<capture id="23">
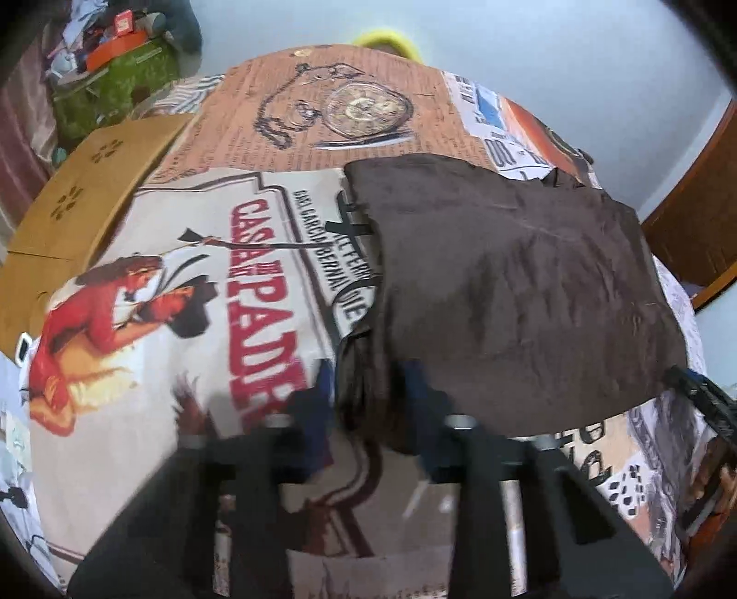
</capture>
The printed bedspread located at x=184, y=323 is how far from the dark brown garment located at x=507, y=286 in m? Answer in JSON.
{"value_m": 0.182}
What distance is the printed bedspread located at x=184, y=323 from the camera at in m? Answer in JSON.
{"value_m": 0.134}
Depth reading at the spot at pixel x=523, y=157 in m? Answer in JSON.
{"value_m": 0.290}
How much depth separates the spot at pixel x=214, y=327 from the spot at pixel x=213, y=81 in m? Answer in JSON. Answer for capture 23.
{"value_m": 0.352}
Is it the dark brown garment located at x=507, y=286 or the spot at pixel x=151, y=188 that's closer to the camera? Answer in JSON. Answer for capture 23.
{"value": "dark brown garment located at x=507, y=286"}
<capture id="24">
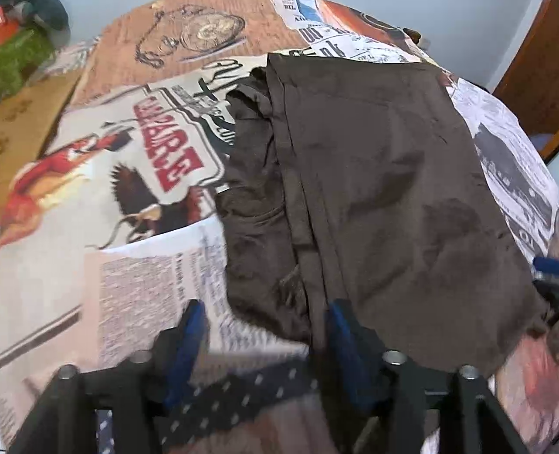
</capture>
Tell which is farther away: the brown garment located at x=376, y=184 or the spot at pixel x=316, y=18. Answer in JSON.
{"value": "spot at pixel x=316, y=18"}
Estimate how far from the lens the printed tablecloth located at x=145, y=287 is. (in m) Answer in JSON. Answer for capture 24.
{"value_m": 0.152}
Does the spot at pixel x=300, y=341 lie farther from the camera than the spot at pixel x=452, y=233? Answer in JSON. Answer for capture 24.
{"value": false}
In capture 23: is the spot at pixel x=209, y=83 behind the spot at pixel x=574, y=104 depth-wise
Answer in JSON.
{"value": false}
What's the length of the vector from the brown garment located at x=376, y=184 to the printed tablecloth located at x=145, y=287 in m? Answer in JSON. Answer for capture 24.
{"value_m": 0.168}
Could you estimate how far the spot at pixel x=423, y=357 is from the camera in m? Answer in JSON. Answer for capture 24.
{"value_m": 0.102}
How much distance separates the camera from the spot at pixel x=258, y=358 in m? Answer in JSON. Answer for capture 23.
{"value_m": 0.126}
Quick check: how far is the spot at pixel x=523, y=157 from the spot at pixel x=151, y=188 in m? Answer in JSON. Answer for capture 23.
{"value_m": 0.442}
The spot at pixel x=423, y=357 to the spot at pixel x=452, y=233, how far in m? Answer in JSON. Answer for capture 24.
{"value_m": 0.096}
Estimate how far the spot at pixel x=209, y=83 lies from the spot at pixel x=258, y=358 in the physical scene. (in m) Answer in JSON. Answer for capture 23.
{"value_m": 0.770}
